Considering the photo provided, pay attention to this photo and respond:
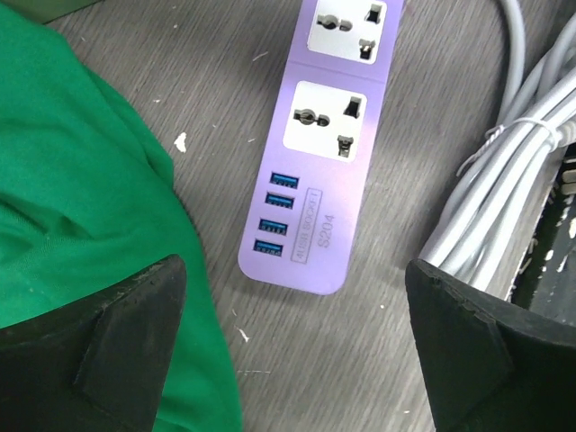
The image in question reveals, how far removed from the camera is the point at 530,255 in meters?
0.201

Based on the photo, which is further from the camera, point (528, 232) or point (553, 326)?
point (528, 232)

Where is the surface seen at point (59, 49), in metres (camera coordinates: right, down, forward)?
(-0.107, -0.079, 0.185)

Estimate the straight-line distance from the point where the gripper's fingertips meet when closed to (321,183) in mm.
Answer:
45

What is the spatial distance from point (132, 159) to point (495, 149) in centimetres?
16.7

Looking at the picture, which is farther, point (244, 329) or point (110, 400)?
point (244, 329)

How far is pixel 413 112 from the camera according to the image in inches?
8.32

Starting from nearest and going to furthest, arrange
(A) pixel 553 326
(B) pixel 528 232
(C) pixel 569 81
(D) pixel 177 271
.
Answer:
(A) pixel 553 326, (D) pixel 177 271, (C) pixel 569 81, (B) pixel 528 232

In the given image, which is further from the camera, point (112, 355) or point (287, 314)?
point (287, 314)

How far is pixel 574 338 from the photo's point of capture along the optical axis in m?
0.067

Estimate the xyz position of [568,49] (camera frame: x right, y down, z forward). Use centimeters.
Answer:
(14.2, -8.4, 19.1)

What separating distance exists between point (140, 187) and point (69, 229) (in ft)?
0.114

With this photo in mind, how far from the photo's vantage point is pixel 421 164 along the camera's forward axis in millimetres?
207

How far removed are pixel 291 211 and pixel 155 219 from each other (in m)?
0.064

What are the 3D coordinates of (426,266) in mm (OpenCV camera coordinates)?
(46, 17, 128)

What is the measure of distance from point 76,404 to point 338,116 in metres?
0.148

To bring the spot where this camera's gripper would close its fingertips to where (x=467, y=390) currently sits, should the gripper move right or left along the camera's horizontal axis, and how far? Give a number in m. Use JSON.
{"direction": "right", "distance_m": 0.041}

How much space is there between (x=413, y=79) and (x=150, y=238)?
0.532 feet

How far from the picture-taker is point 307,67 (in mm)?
183

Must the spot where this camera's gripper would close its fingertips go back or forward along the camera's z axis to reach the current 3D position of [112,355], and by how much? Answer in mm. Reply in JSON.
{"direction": "back", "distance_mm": 58}

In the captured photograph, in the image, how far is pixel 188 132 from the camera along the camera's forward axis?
211 millimetres

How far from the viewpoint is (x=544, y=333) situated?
71 mm

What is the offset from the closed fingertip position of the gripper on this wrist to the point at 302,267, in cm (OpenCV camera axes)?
(0.4, 0.4, 2.1)

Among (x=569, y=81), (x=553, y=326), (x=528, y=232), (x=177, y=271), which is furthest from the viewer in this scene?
(x=528, y=232)

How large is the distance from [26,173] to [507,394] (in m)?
0.185

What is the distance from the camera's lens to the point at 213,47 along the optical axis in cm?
21.7

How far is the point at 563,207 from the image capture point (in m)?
0.204
